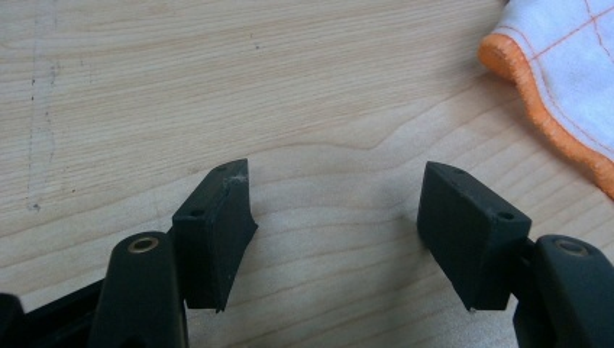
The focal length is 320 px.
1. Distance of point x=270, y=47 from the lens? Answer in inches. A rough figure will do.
6
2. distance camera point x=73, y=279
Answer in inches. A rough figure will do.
4
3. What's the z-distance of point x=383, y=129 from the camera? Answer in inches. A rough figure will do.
5
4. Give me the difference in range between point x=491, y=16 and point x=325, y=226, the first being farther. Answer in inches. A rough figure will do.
2
